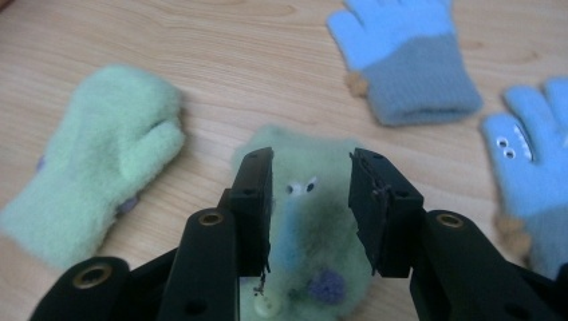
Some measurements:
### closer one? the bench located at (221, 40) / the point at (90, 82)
point at (90, 82)

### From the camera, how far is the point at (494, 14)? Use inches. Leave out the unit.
8.2

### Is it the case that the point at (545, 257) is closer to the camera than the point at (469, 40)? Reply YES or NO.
YES

